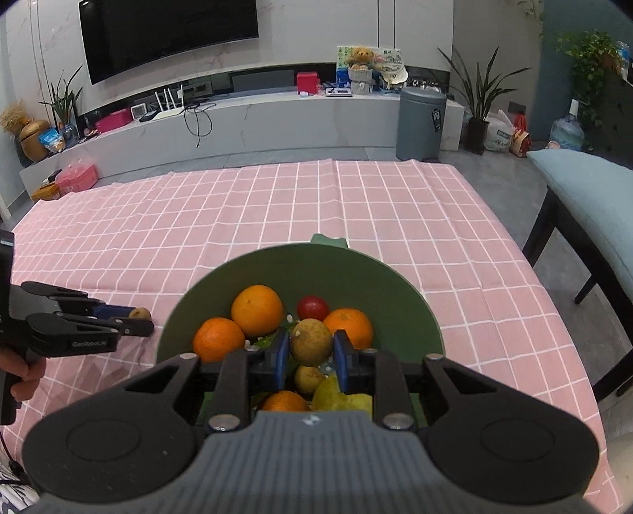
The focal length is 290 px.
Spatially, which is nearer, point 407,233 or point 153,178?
point 407,233

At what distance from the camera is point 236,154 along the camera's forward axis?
166.3cm

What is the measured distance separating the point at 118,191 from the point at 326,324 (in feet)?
1.945

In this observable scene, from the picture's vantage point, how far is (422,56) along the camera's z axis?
1.438 meters

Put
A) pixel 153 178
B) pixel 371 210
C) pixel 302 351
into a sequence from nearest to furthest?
pixel 302 351 → pixel 371 210 → pixel 153 178

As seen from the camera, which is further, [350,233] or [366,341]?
[350,233]

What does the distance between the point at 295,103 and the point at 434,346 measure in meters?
1.611

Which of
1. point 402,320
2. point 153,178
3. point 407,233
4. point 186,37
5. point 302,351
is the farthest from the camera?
point 186,37

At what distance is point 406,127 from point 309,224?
127.9 cm

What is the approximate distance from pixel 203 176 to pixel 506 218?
49.67 inches

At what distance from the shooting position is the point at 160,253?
382mm

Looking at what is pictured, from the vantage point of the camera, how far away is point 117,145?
152.8cm

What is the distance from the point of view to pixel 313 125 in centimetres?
155.9

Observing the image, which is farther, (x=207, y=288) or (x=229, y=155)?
(x=229, y=155)

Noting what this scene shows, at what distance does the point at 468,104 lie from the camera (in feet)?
5.152

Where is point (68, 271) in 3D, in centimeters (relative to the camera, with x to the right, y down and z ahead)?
(-40.8, 0.9, 36.5)

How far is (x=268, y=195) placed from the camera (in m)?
0.474

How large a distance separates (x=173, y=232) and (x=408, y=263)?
34.2 centimetres

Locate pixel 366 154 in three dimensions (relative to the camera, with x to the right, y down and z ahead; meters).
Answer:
(0.298, -0.634, 1.591)

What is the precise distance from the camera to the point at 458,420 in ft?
0.167

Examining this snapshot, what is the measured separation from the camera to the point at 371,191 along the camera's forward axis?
0.470 meters

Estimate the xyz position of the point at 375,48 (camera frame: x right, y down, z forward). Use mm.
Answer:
(369, -1314, 1412)

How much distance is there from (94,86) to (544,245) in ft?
8.546
